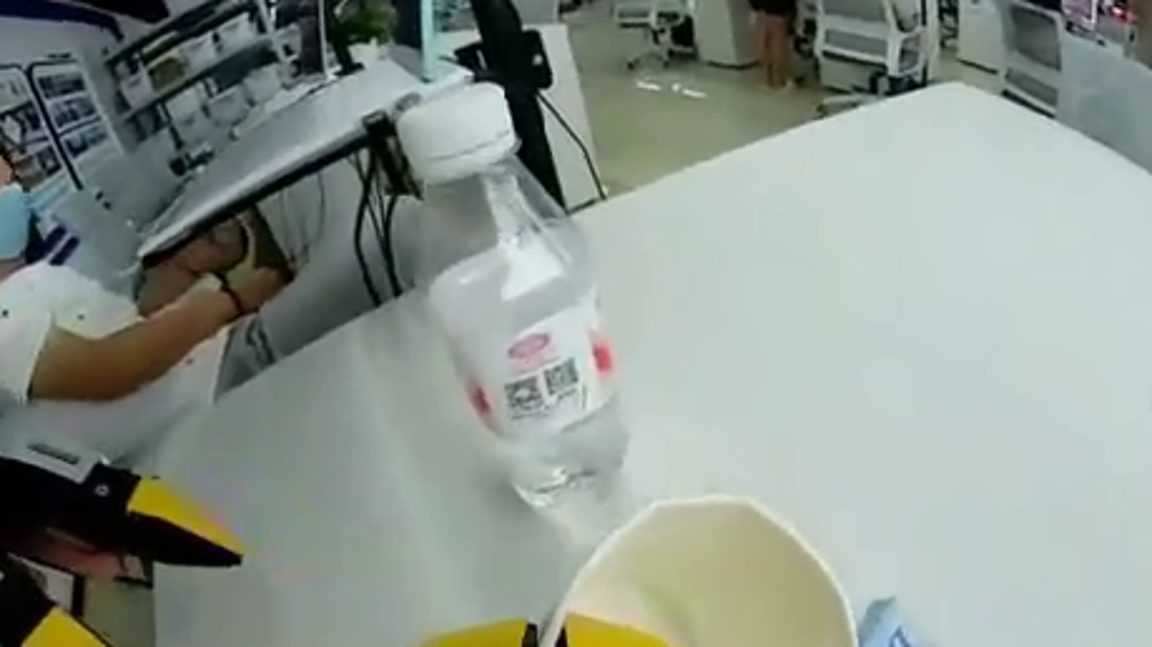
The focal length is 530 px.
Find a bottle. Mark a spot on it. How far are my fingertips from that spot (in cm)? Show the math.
Where the fingertips would meet: at (571, 598), depth: about 12.8 cm
Bottle: at (508, 269), depth: about 14.7 cm
Forward = object depth - fingertip depth = 14.7 - 12.8 = 1.9 cm
Right of the fingertips: about -1.7 cm
Down from the fingertips: about -8.7 cm
Distance = sqrt(forward^2 + right^2 + down^2) = sqrt(1.9^2 + (-1.7)^2 + (-8.7)^2) = 9.1 cm
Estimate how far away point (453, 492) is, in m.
0.255
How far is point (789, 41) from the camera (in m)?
2.473
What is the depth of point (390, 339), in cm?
36.3
